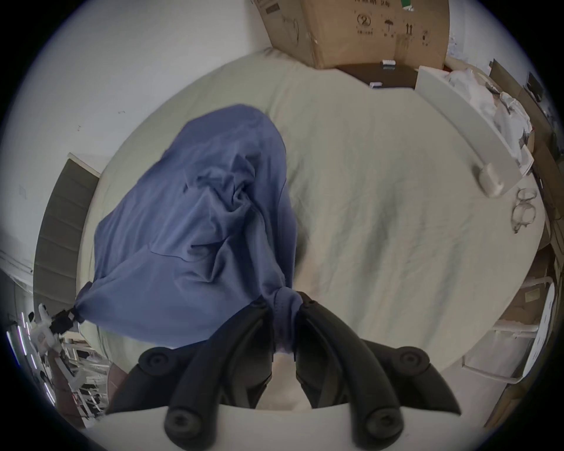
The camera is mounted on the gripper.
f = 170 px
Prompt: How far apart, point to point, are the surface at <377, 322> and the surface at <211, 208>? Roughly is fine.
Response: 9in

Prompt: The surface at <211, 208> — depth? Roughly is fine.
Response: 8in

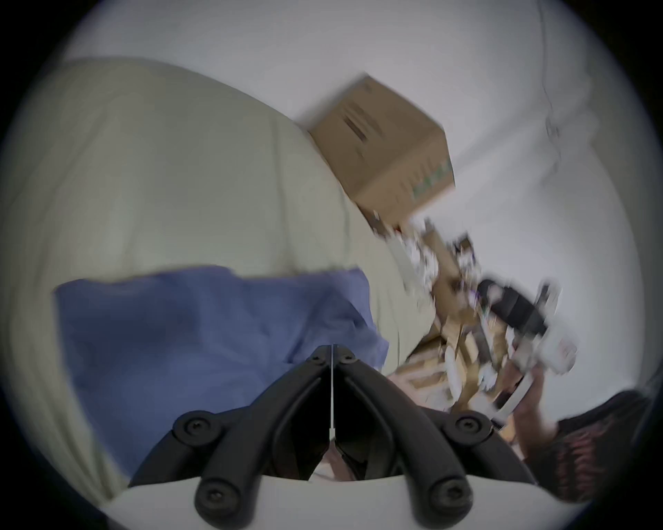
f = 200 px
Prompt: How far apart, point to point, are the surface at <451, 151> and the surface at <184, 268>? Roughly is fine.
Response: 88in

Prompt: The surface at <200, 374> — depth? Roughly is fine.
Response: 5in

